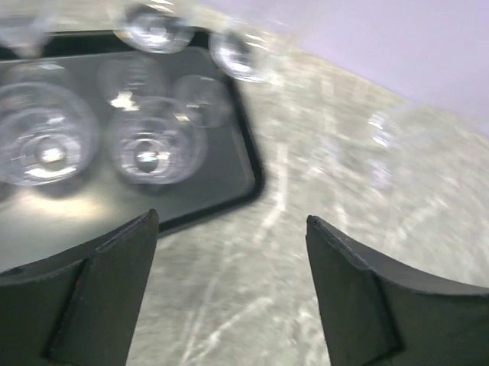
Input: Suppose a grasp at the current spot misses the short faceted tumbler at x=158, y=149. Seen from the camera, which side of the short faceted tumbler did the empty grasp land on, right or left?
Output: right
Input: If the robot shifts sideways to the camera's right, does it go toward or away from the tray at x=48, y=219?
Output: away from
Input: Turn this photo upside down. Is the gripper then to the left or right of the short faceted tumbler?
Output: left
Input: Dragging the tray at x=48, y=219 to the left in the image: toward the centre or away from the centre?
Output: away from the centre
